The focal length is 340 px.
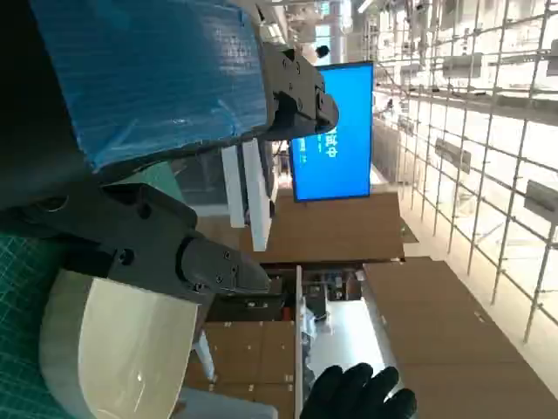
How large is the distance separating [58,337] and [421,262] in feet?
12.514

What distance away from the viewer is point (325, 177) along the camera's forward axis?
150.0 cm

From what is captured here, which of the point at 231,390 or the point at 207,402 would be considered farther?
the point at 231,390

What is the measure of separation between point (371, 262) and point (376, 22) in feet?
11.771

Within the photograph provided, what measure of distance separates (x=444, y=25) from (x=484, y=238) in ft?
9.250

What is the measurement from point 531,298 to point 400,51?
3.727 metres

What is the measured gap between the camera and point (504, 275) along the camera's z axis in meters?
3.616

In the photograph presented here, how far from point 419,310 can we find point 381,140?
3.310 m

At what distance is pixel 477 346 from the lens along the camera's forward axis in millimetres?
2630

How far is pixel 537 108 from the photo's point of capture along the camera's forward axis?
3314mm

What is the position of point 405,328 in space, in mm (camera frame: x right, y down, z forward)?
(1057, 964, 2808)

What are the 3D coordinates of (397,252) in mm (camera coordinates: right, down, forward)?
(1308, 449, 3743)

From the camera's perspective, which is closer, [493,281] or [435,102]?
[493,281]

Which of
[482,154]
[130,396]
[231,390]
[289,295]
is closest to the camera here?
[130,396]

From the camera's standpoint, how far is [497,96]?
380.8cm

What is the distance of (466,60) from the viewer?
418.7 centimetres

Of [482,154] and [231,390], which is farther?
[482,154]

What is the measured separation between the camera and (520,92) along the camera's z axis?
352.0cm

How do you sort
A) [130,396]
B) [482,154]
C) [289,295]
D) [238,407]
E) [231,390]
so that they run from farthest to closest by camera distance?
[482,154] > [289,295] > [231,390] > [238,407] > [130,396]

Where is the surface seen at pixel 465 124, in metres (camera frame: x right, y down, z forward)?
(2.339, -1.090, 4.237)

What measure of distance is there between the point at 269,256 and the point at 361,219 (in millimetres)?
1131

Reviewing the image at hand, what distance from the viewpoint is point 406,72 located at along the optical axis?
16.622 feet

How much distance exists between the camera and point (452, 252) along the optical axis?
13.618 feet
